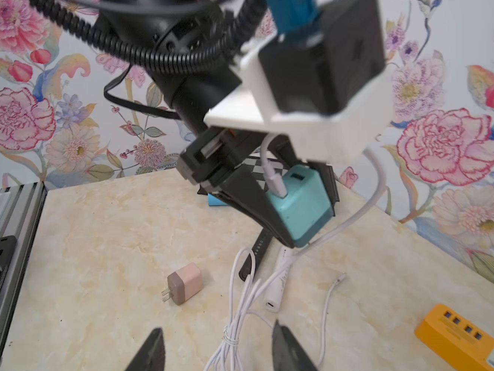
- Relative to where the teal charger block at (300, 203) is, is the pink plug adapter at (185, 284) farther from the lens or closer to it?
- Farther
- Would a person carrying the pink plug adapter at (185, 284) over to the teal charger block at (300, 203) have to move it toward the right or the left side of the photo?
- Right
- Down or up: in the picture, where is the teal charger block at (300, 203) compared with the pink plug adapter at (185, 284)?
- Up
